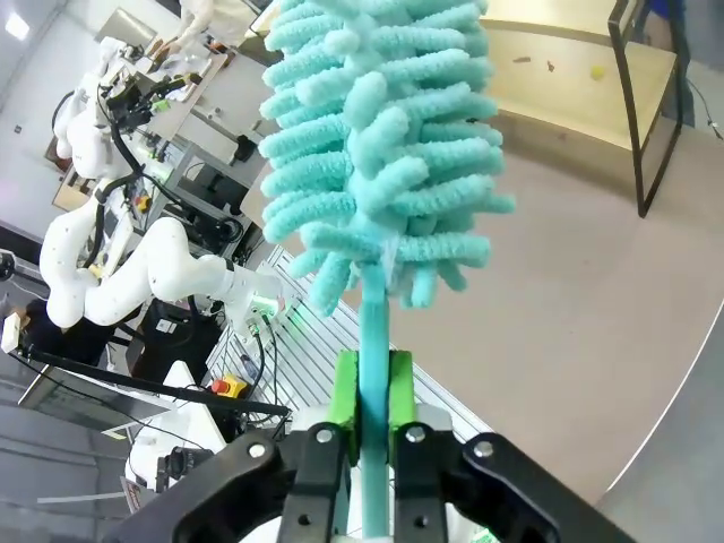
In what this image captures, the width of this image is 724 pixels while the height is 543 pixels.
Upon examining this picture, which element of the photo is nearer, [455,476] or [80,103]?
[455,476]

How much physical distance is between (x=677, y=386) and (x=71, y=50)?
6.415m

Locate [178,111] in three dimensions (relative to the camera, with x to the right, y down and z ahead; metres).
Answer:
(-1.060, -0.973, 2.076)

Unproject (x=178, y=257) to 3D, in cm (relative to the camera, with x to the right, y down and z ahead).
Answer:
(-44.2, -5.3, 92.2)

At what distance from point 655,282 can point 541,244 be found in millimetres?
196

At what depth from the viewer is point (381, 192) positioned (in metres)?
0.099

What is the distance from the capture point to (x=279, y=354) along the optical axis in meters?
1.098

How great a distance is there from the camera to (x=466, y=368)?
2.042 feet

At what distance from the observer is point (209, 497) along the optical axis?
0.082 m

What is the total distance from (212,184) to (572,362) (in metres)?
2.828

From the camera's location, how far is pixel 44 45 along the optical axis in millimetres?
3611

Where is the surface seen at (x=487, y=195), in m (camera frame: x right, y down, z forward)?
(0.034, -0.023, 0.106)

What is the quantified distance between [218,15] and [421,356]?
7.877ft

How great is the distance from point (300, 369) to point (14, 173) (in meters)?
6.136

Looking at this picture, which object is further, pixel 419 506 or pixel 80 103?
pixel 80 103

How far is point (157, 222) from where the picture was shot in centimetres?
97.4

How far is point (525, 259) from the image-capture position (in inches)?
24.39

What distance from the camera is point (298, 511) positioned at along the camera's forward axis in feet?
0.256

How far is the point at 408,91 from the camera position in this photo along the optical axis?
0.100m

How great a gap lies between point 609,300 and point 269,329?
34.26 inches

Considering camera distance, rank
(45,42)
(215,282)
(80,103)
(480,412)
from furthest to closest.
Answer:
(45,42), (80,103), (215,282), (480,412)

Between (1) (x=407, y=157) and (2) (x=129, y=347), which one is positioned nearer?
(1) (x=407, y=157)

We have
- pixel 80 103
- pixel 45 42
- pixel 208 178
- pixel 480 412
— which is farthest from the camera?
pixel 45 42
